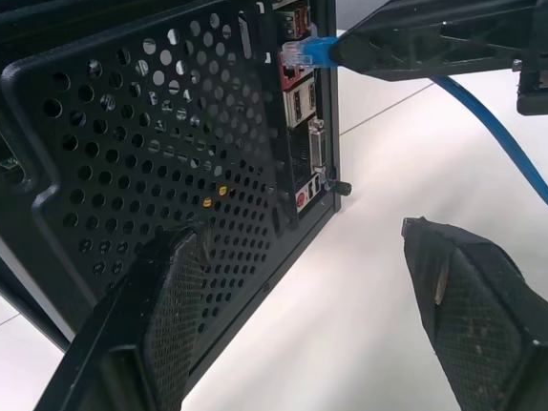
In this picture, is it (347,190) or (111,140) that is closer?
(111,140)

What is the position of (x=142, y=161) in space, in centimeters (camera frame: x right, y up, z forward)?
(-4.6, 1.6, 13.3)

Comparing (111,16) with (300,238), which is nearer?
(111,16)

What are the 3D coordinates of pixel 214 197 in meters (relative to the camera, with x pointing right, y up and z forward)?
(-0.027, 0.004, 0.170)

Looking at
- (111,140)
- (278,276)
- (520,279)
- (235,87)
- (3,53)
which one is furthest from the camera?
(278,276)

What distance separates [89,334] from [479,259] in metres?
0.070

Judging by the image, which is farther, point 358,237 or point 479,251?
point 358,237

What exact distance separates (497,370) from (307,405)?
0.139 metres

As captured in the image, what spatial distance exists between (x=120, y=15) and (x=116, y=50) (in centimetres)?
1.0

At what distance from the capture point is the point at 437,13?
0.381ft

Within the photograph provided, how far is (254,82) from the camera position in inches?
6.79

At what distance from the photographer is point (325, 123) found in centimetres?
24.0

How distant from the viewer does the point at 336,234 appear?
27.7 centimetres

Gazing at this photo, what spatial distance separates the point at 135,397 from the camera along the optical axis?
0.062 metres

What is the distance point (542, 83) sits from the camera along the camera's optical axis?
0.380 feet

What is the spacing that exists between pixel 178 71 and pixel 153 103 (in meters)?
0.016

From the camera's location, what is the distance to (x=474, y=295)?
69 mm

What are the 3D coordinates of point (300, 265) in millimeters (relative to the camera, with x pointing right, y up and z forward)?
(18, -41, 257)

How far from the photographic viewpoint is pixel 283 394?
0.620 feet

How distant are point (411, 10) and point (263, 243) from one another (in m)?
0.138

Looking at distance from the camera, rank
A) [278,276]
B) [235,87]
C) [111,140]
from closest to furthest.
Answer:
[111,140] < [235,87] < [278,276]

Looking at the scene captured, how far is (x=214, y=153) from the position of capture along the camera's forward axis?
0.536 ft

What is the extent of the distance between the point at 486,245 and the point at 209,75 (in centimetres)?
11.6
